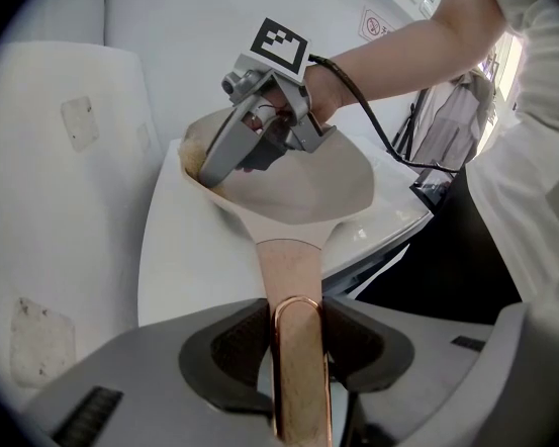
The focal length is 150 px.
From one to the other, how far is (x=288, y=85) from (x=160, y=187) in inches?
9.14

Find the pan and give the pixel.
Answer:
(314, 188)

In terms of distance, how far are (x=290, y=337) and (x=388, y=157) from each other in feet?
2.06

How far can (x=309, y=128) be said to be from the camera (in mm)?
170

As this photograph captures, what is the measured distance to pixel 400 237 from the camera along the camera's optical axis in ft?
0.77

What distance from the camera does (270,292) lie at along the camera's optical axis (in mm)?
97

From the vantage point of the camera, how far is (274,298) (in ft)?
0.31

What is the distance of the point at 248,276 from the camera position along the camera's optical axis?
146mm

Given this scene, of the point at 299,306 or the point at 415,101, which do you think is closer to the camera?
the point at 299,306

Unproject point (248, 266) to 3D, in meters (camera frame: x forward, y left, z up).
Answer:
(0.152, 0.032, -0.044)

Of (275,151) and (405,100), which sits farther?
(405,100)

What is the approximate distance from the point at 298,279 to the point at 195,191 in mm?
198

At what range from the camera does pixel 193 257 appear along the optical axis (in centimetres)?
15.1

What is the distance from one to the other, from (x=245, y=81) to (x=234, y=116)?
49 mm

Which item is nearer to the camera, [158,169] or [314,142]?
[314,142]

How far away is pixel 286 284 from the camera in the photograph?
9.9cm

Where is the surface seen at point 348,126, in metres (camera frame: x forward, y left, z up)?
(0.491, -0.259, 0.376)

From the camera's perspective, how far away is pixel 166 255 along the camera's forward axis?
0.15 metres
